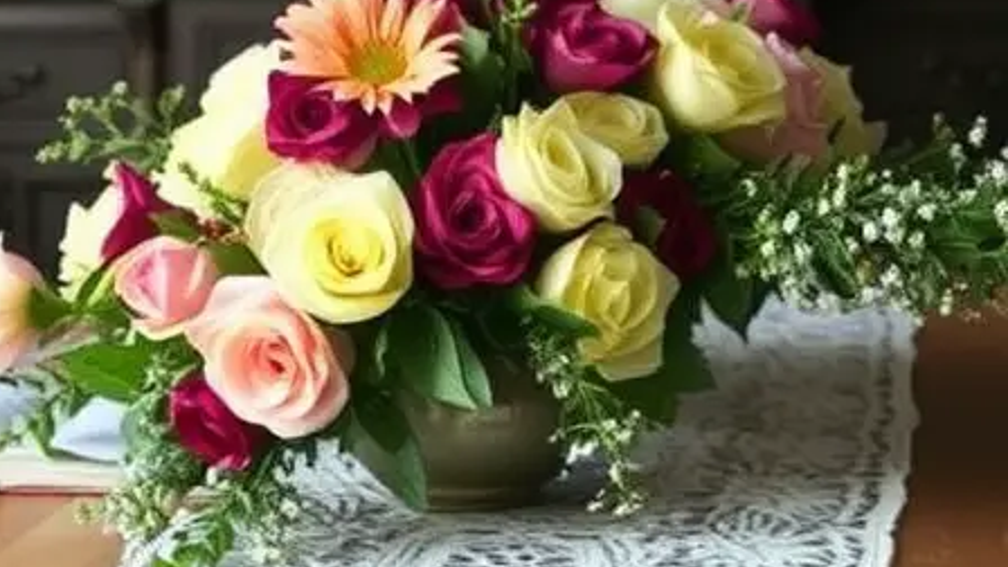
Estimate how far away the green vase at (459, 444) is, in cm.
156.2
